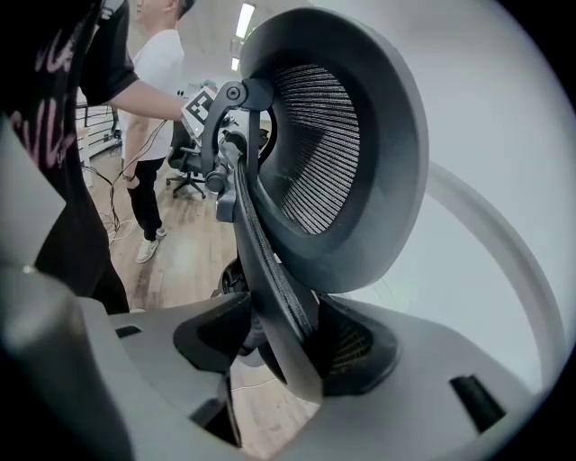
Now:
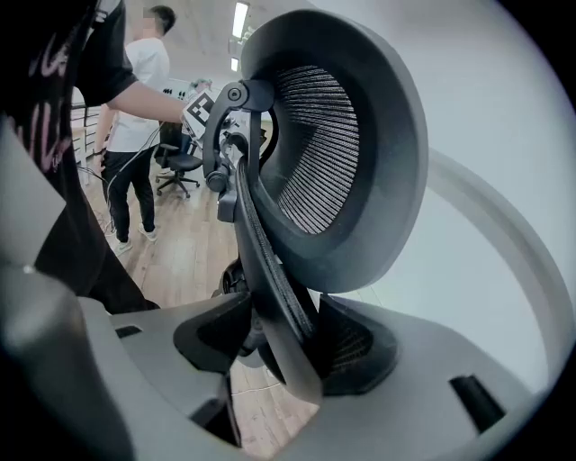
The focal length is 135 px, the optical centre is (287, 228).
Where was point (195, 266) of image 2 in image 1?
[212, 266]
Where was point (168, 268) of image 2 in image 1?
[185, 269]
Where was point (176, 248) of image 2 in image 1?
[191, 249]
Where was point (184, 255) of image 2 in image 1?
[200, 255]
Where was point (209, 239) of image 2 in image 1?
[222, 239]
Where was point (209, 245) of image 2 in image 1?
[222, 245]
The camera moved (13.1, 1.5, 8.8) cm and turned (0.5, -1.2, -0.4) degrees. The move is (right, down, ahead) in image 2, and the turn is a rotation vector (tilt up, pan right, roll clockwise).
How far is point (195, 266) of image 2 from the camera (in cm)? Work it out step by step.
Same point in image 1: (212, 266)
Lens distortion: too large to triangulate
Depth ≈ 97.3 cm
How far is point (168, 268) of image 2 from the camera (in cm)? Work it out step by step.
Same point in image 1: (185, 269)
Lens distortion: too large to triangulate
Depth ≈ 83.6 cm
